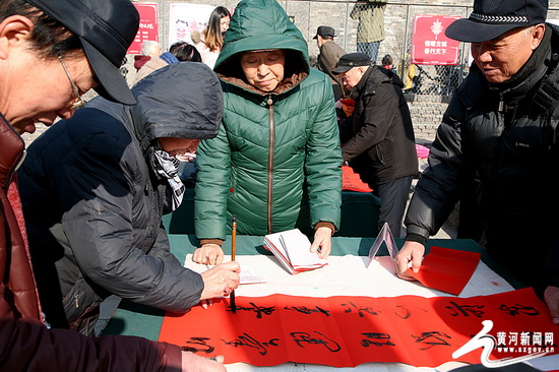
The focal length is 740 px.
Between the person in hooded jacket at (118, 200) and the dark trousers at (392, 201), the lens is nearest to the person in hooded jacket.
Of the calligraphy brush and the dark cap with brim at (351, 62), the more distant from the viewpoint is the dark cap with brim.
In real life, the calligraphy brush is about 0.29 m long.
